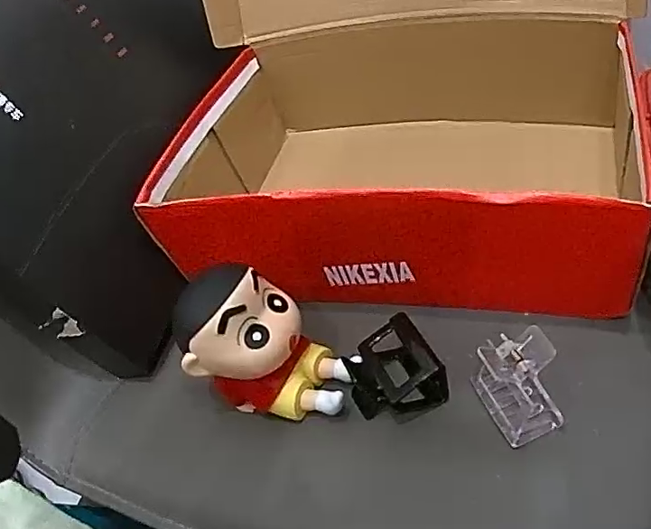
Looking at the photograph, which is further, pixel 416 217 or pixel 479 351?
pixel 479 351

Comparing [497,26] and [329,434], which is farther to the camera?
[497,26]

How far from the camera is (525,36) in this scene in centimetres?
39.2

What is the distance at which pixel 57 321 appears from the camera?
1.118ft

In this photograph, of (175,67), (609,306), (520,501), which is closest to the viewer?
(520,501)

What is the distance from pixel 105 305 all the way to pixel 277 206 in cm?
14.0

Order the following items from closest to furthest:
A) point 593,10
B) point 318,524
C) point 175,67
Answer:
point 318,524 → point 593,10 → point 175,67

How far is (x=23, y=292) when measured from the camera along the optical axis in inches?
12.73

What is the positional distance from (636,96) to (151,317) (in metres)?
0.354

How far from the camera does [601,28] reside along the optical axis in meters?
0.360

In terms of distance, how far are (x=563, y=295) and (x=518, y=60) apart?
214 mm

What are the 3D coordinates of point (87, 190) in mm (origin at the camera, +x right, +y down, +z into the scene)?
(-167, -60, 364)

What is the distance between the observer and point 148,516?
30.7 cm

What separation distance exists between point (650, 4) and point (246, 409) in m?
0.452

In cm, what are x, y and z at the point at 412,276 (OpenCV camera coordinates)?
(5.3, 0.7, 33.8)

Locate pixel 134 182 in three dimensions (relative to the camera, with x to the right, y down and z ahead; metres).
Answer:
(-0.143, -0.067, 0.397)

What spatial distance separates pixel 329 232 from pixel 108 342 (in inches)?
6.49

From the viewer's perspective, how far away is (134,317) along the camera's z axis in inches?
14.77

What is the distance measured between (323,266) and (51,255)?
18.0 cm

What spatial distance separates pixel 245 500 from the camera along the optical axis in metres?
0.295

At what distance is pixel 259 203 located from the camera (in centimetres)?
32.0

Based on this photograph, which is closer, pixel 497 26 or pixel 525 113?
pixel 497 26

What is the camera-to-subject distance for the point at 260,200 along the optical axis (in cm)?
31.8
